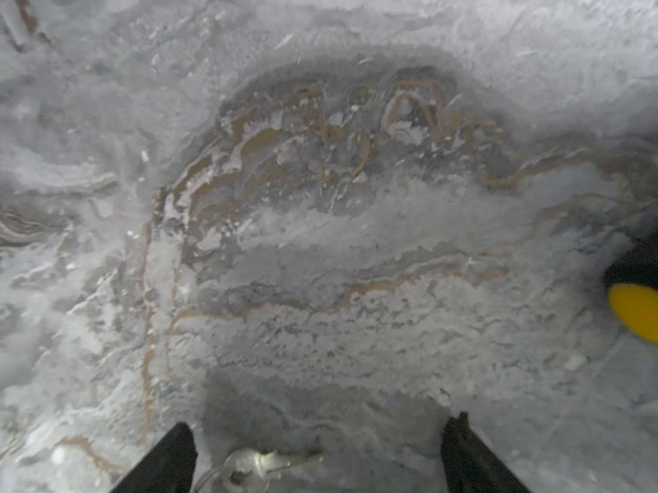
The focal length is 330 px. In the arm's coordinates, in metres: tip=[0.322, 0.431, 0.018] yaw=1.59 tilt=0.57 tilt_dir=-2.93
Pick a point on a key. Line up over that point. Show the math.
Key: pixel (272, 463)
Spot straight below the gripper: (318, 430)
Error right in the image ~ -0.014 m
Error up in the image ~ -0.011 m
Image right, in the arm's axes = (cos(yaw), sin(yaw)) = (cos(1.59), sin(1.59)) = (-0.019, 1.000)
Image up, in the arm's axes = (-sin(yaw), cos(yaw)) = (-1.000, -0.019)
Move = error right * image right + error up * image up = -0.014 * (-0.019, 1.000) + (-0.011) * (-1.000, -0.019) = (0.011, -0.014) m
Target = tip + move = (0.322, 0.431) + (0.011, -0.014) = (0.333, 0.417) m
Length of the move = sqrt(0.011**2 + (-0.014)**2) = 0.018 m
Lined up before moving (within 0.02 m)? 0.018 < 0.02, so yes
